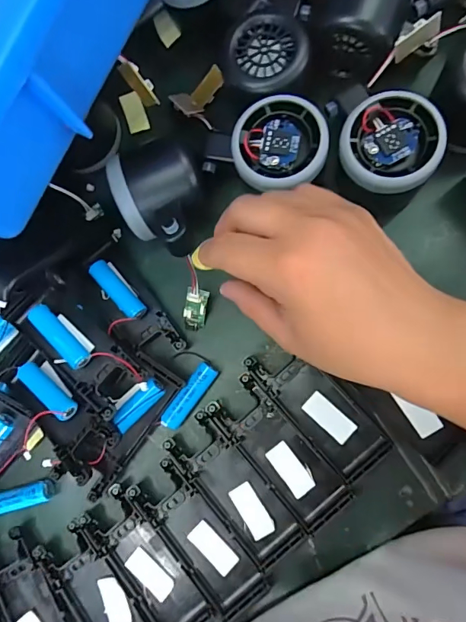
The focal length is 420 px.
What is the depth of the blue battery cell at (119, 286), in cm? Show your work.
Opposite edges: (93, 263), (140, 316)
Actual size: about 5.1 cm
Size in the image = sqrt((140 - 93)^2 + (316 - 263)^2) = 71 px
Distance from the camera = focal length * actual size / size in the image = 420 * 5.1 / 71 = 30.2 cm
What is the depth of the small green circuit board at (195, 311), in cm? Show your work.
Opposite edges: (199, 289), (191, 329)
Actual size: about 2.9 cm
Size in the image = sqrt((199 - 191)^2 + (329 - 289)^2) = 41 px
Distance from the camera = focal length * actual size / size in the image = 420 * 2.9 / 41 = 29.7 cm
